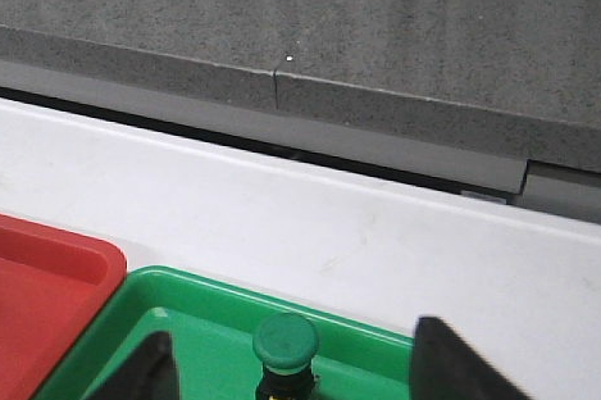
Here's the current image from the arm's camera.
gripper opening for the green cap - 0.036 m.
